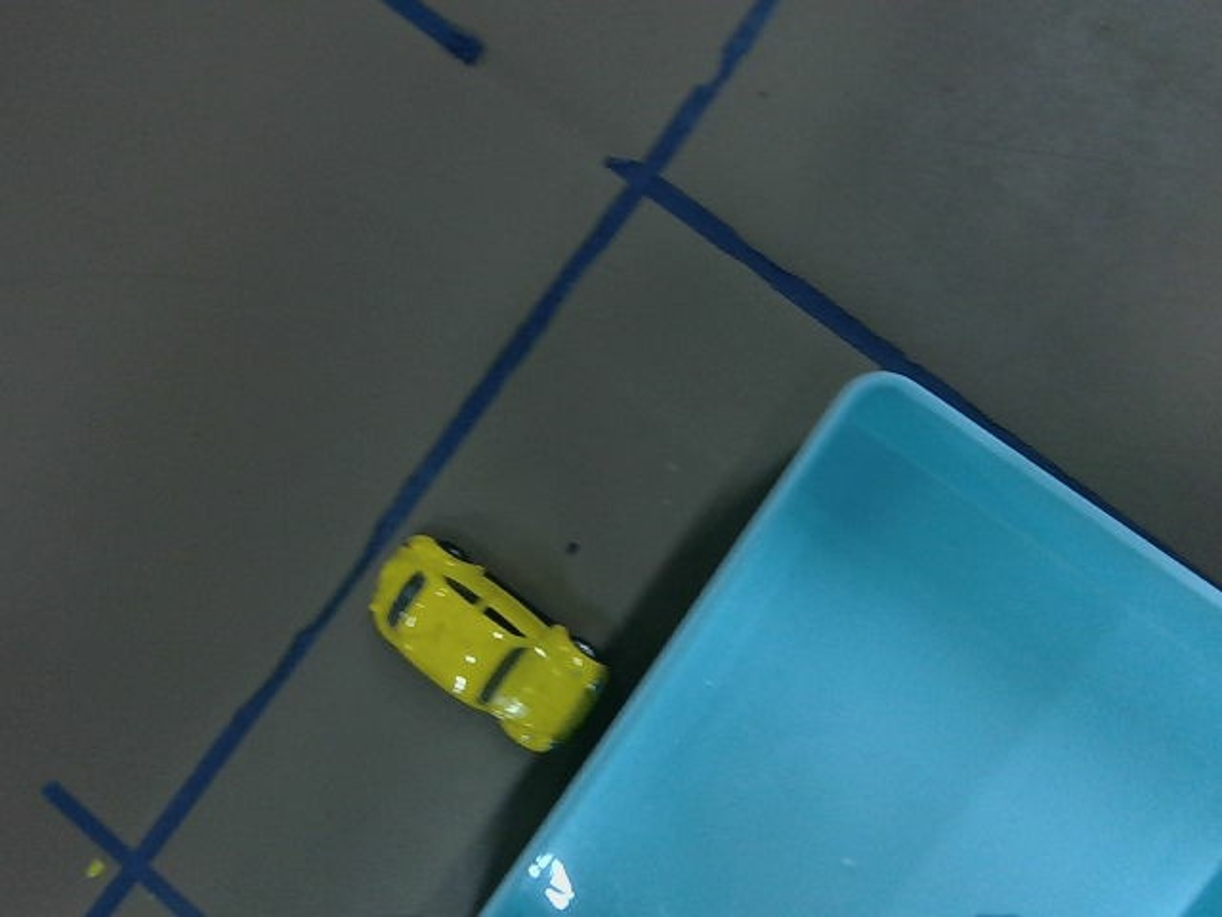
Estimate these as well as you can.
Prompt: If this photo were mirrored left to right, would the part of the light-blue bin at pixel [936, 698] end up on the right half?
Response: no

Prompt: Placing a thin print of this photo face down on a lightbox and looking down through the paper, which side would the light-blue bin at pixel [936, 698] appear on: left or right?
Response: left

